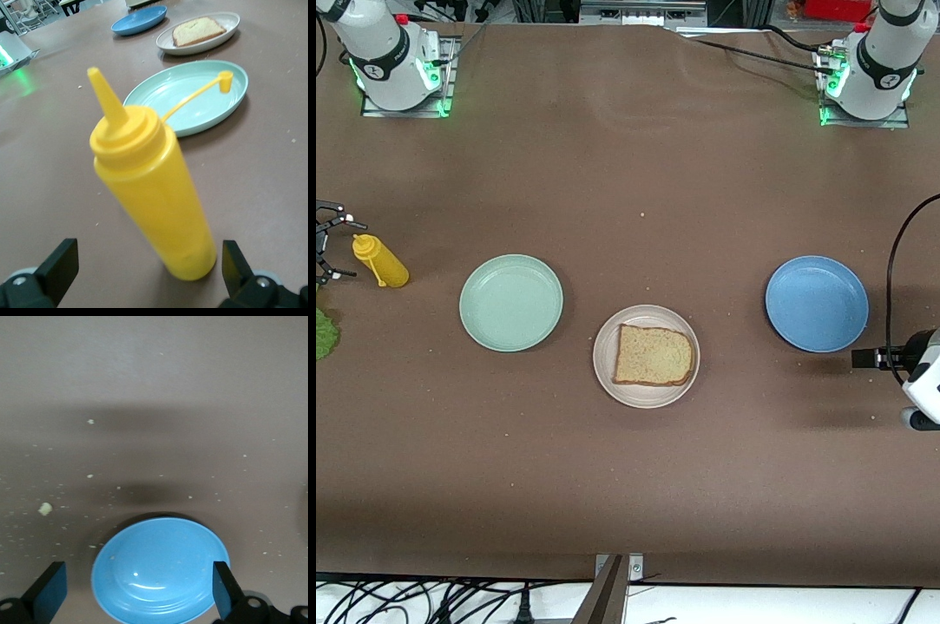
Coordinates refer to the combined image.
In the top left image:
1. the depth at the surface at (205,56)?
520 mm
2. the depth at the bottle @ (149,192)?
127 mm
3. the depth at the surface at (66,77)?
700 mm
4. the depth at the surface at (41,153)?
438 mm
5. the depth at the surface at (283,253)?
197 mm
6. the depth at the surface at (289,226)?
210 mm
